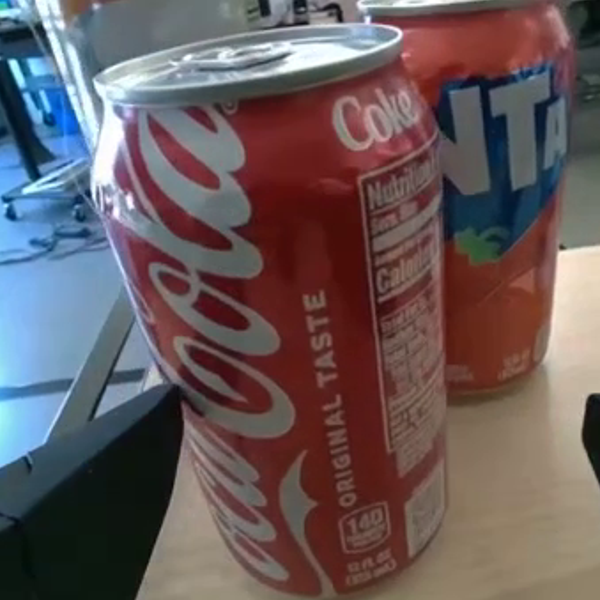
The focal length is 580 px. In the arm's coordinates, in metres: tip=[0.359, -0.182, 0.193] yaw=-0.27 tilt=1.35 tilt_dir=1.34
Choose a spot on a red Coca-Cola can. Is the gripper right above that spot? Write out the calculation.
Red Coca-Cola can: pixel (280, 300)
Where the gripper would land: (398, 415)
Error right in the picture ≈ -0.016 m
Error up in the picture ≈ -0.003 m
Picture right, in the arm's axes = (cos(yaw), sin(yaw)) = (cos(-0.27), sin(-0.27)) = (0.964, -0.267)
Picture up, in the arm's axes = (-sin(yaw), cos(yaw)) = (0.267, 0.964)
Move = error right * picture right + error up * picture up = -0.016 * (0.964, -0.267) + (-0.003) * (0.267, 0.964) = (-0.016, 0.001) m
Goal = tip + move = (0.359, -0.182) + (-0.016, 0.001) = (0.343, -0.181) m
Length of the move = sqrt((-0.016)^2 + 0.001^2) = 0.016 m
Lined up (within 0.02 m)? 0.016 < 0.02, so yes
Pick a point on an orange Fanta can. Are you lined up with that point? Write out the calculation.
Orange Fanta can: pixel (492, 192)
Where the gripper would land: (398, 415)
Error right in the picture ≈ 0.033 m
Error up in the picture ≈ 0.066 m
Picture right, in the arm's axes = (cos(yaw), sin(yaw)) = (cos(-0.27), sin(-0.27)) = (0.964, -0.267)
Picture up, in the arm's axes = (-sin(yaw), cos(yaw)) = (0.267, 0.964)
Move = error right * picture right + error up * picture up = 0.033 * (0.964, -0.267) + 0.066 * (0.267, 0.964) = (0.049, 0.055) m
Goal = tip + move = (0.359, -0.182) + (0.049, 0.055) = (0.408, -0.127) m
Length of the move = sqrt(0.049^2 + 0.055^2) = 0.074 m
Lined up (within 0.02 m)? 0.074 >= 0.02, so no
